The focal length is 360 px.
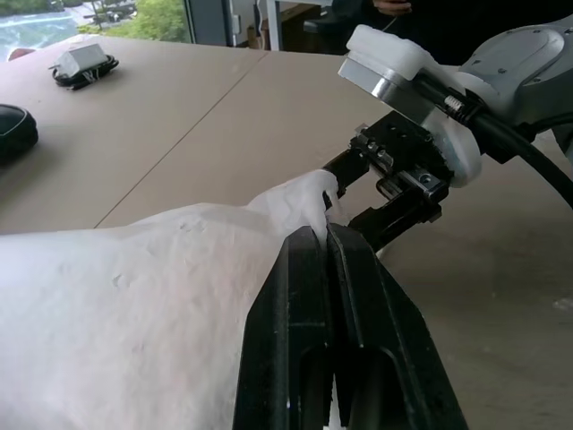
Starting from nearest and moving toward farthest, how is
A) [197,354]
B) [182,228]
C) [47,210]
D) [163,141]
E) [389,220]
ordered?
[197,354] → [182,228] → [389,220] → [47,210] → [163,141]

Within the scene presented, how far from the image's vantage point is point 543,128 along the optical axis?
0.184 metres

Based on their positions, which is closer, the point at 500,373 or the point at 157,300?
the point at 157,300

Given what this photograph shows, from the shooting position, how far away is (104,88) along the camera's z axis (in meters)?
0.490

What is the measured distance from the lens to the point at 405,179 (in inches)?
6.51

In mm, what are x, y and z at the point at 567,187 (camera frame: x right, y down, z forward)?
(117, -12, 145)

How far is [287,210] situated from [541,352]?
175 mm

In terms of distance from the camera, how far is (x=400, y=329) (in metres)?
0.060

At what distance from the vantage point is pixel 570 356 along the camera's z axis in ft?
0.616

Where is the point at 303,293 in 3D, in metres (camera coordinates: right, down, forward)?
(0.003, 0.014, 0.065)

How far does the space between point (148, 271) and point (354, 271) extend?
6.4cm

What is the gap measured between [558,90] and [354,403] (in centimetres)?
19.4

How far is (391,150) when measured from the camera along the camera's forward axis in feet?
0.543

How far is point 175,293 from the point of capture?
0.320ft

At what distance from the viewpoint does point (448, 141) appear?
6.41 inches

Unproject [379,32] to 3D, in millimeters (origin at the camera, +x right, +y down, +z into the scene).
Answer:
(38, -76, 145)

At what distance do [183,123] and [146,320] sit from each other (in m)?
0.345

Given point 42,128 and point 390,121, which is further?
point 42,128

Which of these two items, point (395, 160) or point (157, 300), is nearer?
point (157, 300)

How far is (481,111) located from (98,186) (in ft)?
1.002

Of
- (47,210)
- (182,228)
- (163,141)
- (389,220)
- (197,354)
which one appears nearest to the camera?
(197,354)

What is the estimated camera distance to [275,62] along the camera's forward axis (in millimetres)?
546

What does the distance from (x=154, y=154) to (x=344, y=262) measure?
32.6cm
